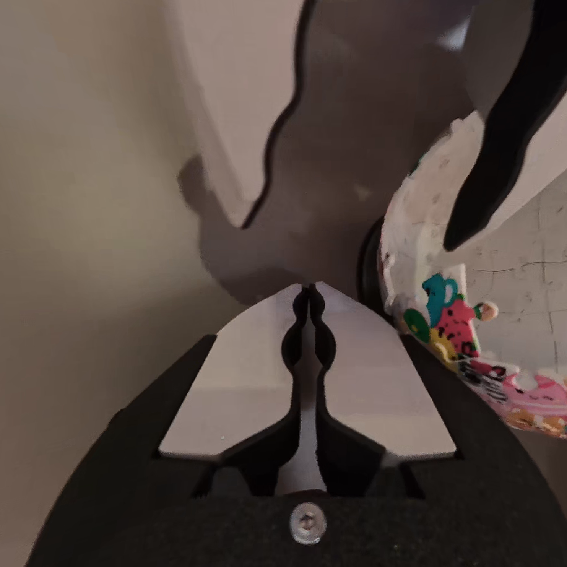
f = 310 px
Guess how far the surface at (468, 162) is from the lens. (in m)

0.098 meters.

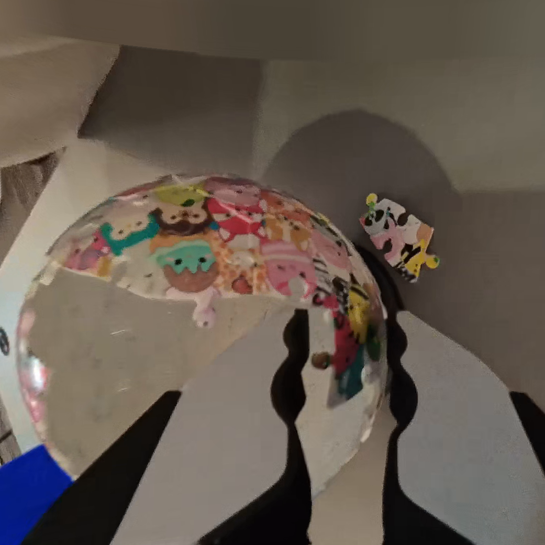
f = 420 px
Guess how far the surface at (239, 337) is from the lens. (in m)

0.112 meters.

